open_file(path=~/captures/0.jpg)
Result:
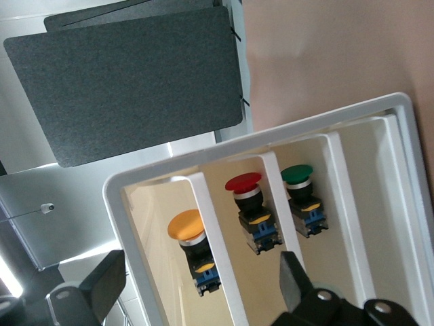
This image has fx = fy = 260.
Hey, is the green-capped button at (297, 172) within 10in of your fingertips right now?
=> yep
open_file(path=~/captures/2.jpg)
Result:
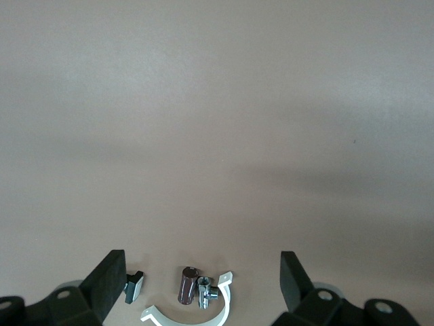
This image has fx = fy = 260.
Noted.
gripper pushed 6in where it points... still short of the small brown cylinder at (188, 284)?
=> yep
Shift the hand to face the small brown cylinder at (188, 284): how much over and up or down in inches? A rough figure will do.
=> left by 2in, down by 7in
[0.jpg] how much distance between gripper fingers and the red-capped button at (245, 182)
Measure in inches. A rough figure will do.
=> 5in
